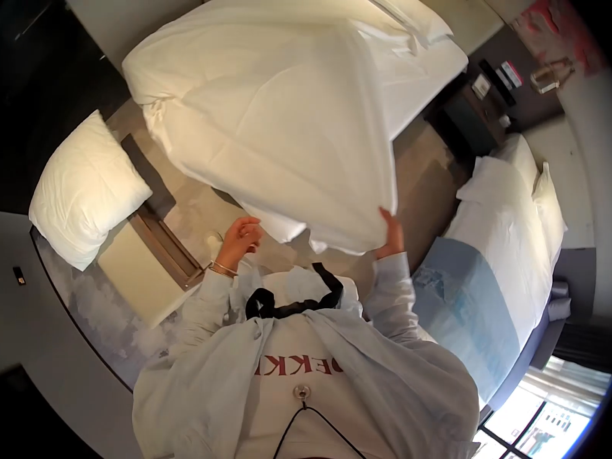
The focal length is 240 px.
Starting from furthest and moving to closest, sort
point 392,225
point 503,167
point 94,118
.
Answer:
1. point 503,167
2. point 94,118
3. point 392,225

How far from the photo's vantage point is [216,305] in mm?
391

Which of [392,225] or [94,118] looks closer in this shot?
[392,225]

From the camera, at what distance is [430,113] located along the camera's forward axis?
1590mm

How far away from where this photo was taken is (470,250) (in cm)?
97.2

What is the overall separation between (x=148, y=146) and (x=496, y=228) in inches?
86.12

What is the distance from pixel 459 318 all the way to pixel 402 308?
78.6cm

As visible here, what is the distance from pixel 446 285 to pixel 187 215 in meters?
1.466

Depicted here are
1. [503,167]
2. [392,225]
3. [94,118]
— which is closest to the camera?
[392,225]

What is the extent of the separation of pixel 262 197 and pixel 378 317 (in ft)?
1.309

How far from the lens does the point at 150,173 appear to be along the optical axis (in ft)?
4.086

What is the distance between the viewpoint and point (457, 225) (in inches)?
43.56

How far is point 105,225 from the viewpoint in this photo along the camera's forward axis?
75.3 centimetres

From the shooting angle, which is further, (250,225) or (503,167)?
(503,167)

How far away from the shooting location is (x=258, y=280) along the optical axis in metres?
0.591

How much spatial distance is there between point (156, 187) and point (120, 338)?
110.0 cm

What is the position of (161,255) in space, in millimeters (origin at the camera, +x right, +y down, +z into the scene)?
(-683, 129, 957)

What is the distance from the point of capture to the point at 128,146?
1.207m

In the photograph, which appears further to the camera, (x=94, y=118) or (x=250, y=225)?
(x=94, y=118)

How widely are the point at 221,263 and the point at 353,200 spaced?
0.293 m

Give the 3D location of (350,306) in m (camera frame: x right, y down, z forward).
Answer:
(0.100, 0.170, 0.495)

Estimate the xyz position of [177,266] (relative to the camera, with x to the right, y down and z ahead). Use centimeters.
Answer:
(-60.3, 17.7, 97.5)

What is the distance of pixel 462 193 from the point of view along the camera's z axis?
1.213 metres
